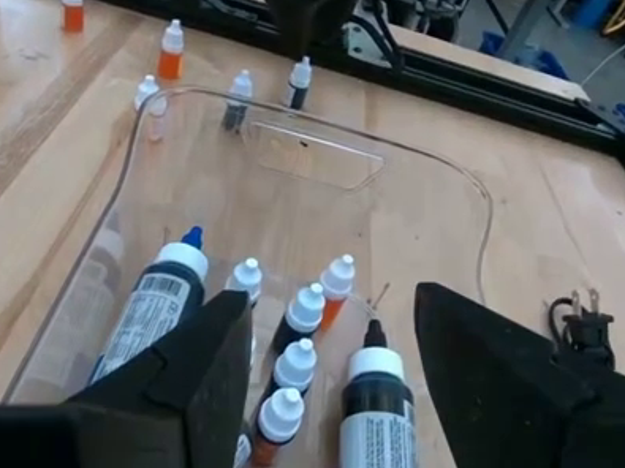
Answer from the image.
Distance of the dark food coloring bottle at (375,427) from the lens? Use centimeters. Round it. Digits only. 21
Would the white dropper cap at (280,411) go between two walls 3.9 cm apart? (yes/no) Yes
